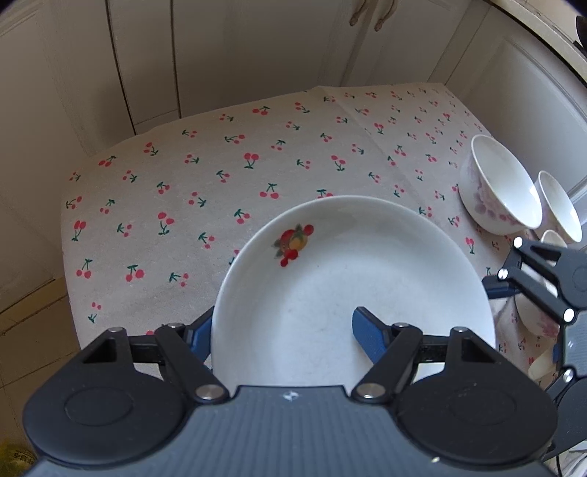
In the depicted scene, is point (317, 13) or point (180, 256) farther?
point (317, 13)

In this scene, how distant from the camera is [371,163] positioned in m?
0.238

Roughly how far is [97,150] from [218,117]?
0.302 m

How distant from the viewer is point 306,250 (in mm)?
164

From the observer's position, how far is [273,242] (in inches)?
5.98

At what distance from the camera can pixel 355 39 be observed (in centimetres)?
44.3

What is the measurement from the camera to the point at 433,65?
0.620 metres

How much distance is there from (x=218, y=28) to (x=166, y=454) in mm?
463

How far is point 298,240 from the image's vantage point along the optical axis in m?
0.160

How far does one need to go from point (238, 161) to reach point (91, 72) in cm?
29.4

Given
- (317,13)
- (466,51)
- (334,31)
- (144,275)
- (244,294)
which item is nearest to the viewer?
(244,294)

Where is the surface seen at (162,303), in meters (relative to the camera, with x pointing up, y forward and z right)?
(-0.036, 0.157, -0.081)

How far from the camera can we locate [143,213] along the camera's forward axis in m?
0.179

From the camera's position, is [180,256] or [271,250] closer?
[271,250]

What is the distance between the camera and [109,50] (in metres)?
0.235

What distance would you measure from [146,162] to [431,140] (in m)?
0.304

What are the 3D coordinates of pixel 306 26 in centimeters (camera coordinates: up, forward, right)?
(39.4, 37.2, 2.8)
